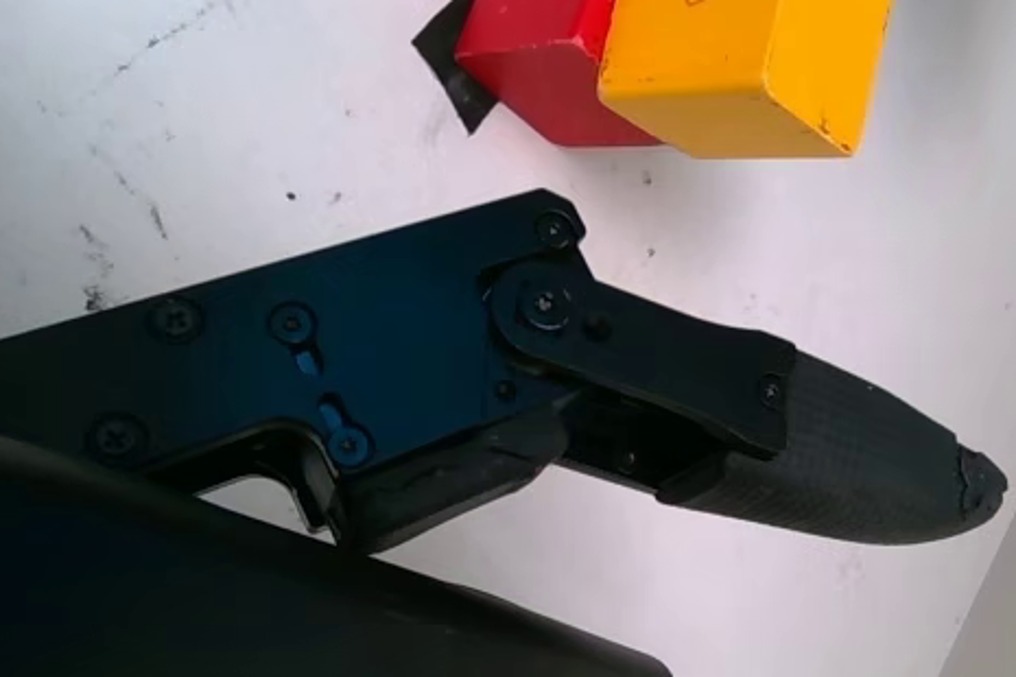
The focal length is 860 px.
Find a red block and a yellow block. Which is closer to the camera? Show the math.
Red block: at (538, 18), depth ≈ 21.0 cm
Yellow block: at (748, 29), depth ≈ 18.0 cm
Compare the depths: 18.0 < 21.0
Closer: yellow block
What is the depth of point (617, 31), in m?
0.203
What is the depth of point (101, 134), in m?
0.175
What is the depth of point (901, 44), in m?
0.411
